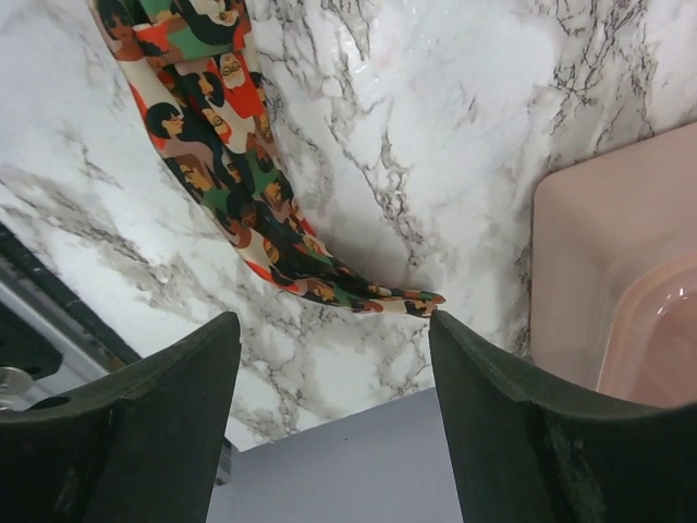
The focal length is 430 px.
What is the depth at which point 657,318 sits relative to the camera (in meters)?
0.175

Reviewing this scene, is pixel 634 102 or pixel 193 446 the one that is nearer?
pixel 193 446

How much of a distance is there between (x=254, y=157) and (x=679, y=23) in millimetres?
233

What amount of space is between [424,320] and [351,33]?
213mm

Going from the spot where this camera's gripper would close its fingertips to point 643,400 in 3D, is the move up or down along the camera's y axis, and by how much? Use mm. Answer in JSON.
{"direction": "down", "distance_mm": 46}

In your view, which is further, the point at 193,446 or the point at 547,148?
the point at 547,148

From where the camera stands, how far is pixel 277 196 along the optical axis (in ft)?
0.744

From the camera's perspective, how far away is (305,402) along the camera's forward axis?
375 millimetres

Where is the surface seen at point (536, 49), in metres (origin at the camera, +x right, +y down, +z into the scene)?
(0.095, -0.110, 0.218)

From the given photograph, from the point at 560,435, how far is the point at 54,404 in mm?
82

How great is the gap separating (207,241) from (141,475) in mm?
190

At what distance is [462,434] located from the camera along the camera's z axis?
0.105 metres

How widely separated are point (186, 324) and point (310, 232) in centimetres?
11.2

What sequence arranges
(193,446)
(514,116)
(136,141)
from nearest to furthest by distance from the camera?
(193,446) < (136,141) < (514,116)

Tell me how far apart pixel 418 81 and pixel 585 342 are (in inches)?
6.62

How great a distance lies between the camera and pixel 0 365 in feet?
0.895

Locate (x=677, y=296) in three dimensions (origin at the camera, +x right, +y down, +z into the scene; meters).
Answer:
(0.133, 0.013, 0.172)

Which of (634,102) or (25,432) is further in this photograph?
(634,102)

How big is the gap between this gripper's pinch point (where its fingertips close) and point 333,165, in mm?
117

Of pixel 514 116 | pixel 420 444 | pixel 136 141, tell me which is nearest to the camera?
pixel 136 141

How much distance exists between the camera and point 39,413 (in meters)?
0.067

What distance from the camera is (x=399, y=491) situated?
14.08 inches

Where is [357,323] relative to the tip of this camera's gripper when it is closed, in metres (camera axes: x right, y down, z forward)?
(0.011, 0.025, 0.174)

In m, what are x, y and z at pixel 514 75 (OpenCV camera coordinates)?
(0.086, -0.100, 0.225)

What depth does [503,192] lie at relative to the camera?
0.891 ft

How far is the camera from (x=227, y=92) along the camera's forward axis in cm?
18.3

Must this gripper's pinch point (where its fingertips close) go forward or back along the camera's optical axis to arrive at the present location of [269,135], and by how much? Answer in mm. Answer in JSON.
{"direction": "forward", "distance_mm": 65}
